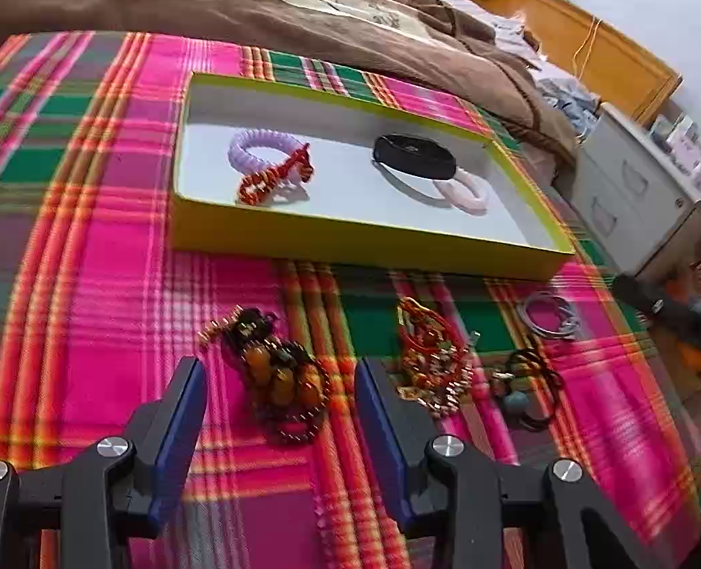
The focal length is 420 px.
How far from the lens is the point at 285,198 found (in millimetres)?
246

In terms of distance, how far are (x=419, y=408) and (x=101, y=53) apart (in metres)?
0.400

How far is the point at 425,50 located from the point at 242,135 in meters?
0.814

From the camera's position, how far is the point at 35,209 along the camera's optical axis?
16.9 cm

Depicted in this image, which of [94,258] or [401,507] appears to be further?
[94,258]

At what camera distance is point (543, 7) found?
1.470 metres

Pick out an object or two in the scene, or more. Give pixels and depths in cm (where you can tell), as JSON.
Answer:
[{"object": "grey-lilac bracelet", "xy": [549, 314]}, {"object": "yellow-rimmed white tray", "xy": [356, 243], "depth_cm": 21.6}, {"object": "red beaded bracelet", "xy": [272, 182]}, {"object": "black wristband", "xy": [414, 155], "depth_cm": 29.3}, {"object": "plaid-covered table", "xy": [19, 260], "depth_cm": 14.9}, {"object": "lilac coil band", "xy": [261, 138]}]

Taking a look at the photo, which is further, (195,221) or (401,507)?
(195,221)

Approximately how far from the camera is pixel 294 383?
0.159 meters

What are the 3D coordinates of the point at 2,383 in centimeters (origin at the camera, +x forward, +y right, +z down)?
(11.6, -13.2, 4.2)

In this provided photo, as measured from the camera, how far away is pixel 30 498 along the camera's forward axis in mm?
56

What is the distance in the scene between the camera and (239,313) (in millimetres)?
172

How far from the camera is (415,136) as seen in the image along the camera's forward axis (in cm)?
33.0

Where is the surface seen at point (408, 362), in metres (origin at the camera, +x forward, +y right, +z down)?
(0.198, 0.029, 0.038)

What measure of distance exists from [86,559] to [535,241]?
1.141 feet

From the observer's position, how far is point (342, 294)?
8.55 inches

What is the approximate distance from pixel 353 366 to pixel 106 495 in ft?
0.459

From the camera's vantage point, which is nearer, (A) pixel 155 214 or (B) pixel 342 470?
(B) pixel 342 470
